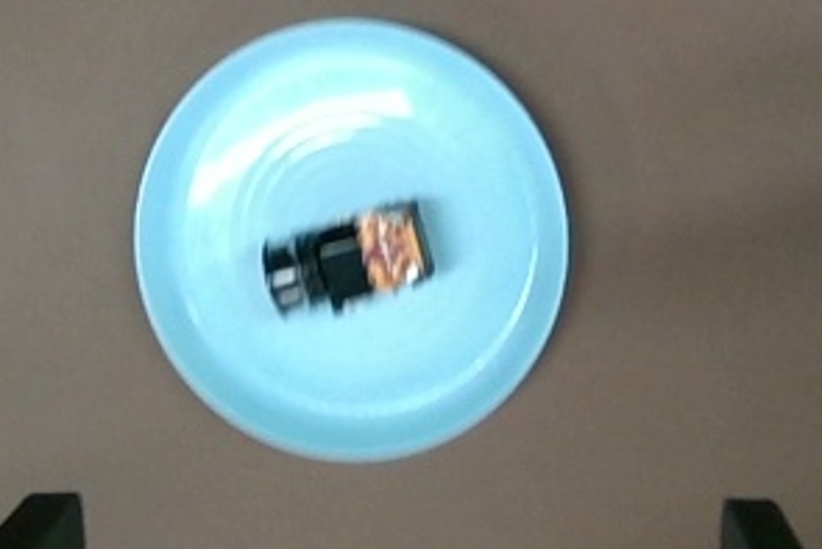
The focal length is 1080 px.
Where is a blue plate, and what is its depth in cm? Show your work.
Position in the image: (335, 121)
Edges: (352, 20), (352, 458)
Size in pixels = 458 - 20 = 438 px
Real size: about 18.8 cm
Distance = focal length * real size / size in pixels = 1080 * 18.8 / 438 = 46.4 cm
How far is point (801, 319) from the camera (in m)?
0.461
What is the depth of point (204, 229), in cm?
47.4
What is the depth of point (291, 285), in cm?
44.7
